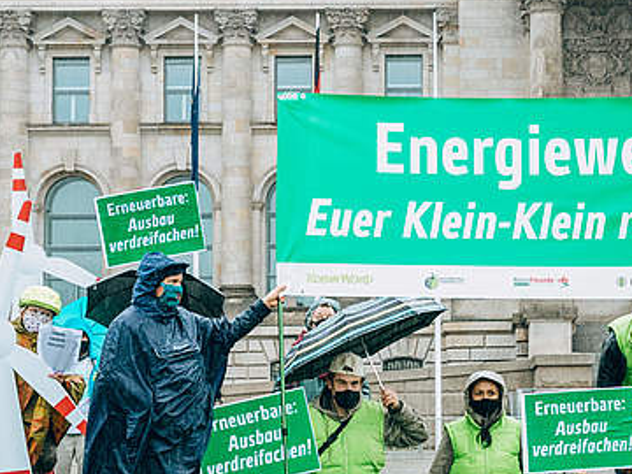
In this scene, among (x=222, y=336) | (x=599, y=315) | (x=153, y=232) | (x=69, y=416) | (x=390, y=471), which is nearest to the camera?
(x=69, y=416)

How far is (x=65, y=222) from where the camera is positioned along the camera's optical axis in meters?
46.9

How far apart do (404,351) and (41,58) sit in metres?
14.4

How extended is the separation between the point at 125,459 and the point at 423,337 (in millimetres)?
27815

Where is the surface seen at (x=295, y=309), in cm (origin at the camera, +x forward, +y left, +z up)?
(4079, 46, -172)

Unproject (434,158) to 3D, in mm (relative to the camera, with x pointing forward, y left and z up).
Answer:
(11785, -812, 534)

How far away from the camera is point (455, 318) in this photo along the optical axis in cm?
4157

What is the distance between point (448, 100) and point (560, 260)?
1.37 meters

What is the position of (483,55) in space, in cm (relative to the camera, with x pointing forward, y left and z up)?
(4429, -431, 467)

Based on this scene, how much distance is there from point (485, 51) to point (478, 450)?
33616mm

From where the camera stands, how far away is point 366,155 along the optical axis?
38.5 feet

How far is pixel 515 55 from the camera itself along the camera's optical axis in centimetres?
4415

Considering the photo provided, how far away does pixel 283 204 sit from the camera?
11744 mm

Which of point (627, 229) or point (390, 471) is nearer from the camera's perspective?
point (627, 229)

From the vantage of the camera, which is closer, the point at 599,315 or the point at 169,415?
the point at 169,415

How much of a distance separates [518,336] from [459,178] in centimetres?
2919

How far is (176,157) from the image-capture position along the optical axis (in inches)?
1808

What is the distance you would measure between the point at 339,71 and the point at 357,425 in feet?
112

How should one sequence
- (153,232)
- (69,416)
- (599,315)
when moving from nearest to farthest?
(69,416), (153,232), (599,315)

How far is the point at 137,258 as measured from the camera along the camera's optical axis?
56.6 feet

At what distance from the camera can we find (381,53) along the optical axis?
45521mm

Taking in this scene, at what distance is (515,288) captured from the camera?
456 inches

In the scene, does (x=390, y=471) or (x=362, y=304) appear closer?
(x=362, y=304)
